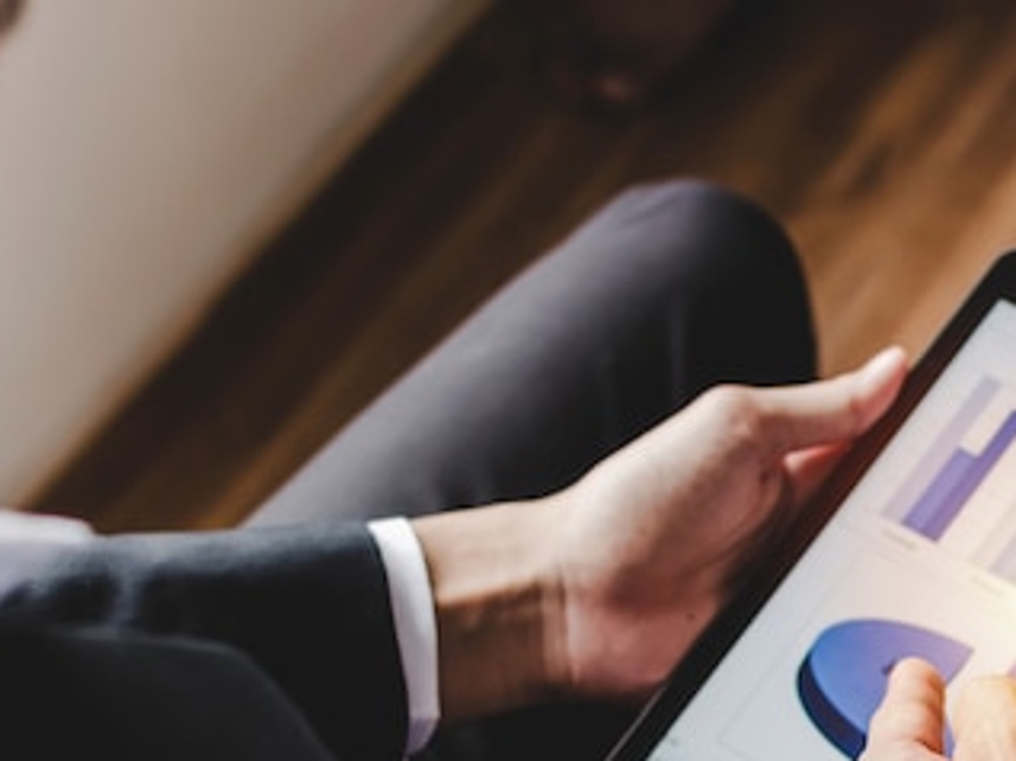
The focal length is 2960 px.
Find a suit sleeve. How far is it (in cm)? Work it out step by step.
Position in the image: (257, 618)
Edges: (68, 554), (404, 679)
Span in the image = √((404 − 68)² + (679 − 554)²) = 358 px
Actual span ≈ 11.9 cm
Depth = focal length × actual span / span in the image = 2960 × 11.9 / 358 = 98.4 cm
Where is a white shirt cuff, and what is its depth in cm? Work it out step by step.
Position in the image: (413, 628)
Edges: (397, 519), (426, 743)
Span in the image = √((426 − 397)² + (743 − 519)²) = 226 px
Actual span ≈ 7.7 cm
Depth = focal length × actual span / span in the image = 2960 × 7.7 / 226 = 100.8 cm
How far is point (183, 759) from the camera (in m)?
0.765
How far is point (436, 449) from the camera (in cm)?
107.8
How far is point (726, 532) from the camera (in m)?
1.052
